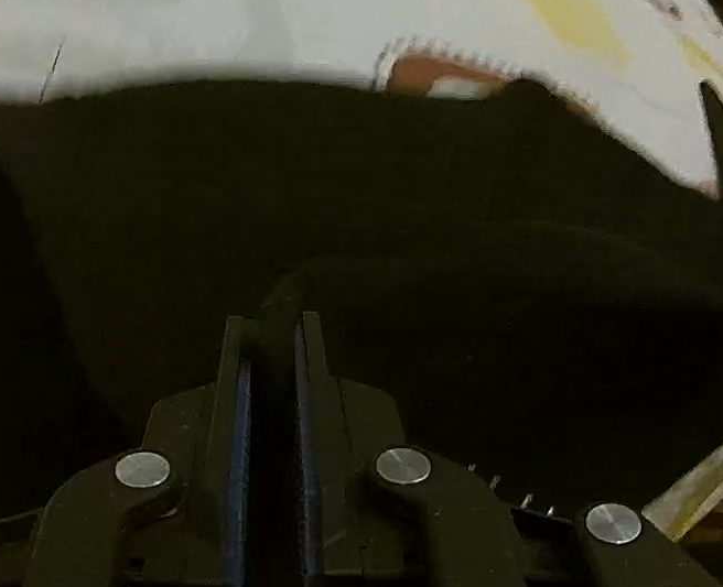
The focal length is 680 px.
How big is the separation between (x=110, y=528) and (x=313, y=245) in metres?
0.158

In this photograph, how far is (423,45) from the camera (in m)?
0.356

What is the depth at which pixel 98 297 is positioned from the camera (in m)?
0.169

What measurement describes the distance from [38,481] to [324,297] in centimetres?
8.4

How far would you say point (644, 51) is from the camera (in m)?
0.631

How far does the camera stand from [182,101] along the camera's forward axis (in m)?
0.212

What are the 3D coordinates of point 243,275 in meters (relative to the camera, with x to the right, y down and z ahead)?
(-0.034, -0.005, 0.195)

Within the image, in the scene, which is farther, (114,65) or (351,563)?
(114,65)

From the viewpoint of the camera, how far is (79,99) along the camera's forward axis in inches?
7.59

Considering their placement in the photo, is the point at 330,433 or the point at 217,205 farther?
the point at 217,205

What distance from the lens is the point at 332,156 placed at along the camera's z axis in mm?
243

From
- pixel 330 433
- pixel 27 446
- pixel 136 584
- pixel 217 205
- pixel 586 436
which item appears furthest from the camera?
pixel 586 436

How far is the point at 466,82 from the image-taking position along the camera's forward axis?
14.47 inches

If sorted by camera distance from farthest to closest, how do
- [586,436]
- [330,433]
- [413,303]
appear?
1. [586,436]
2. [413,303]
3. [330,433]

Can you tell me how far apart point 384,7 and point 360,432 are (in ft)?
1.028

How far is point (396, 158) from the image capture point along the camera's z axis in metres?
0.267

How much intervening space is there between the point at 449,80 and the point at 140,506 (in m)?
0.324

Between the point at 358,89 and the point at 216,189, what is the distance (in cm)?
9.5

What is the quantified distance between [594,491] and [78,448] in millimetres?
207

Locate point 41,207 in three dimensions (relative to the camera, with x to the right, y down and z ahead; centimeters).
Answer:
(-8.7, -2.1, 16.9)

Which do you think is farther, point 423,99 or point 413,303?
point 423,99

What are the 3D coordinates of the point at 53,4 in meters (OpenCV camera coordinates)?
(-0.113, -0.104, 0.213)

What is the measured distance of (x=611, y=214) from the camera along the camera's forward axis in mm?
369
